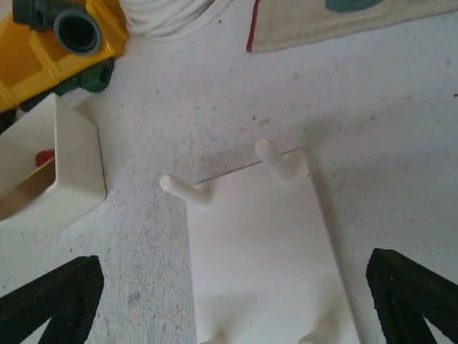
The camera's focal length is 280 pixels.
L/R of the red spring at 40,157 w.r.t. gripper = left
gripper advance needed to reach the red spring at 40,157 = 275mm
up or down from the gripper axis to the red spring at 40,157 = down
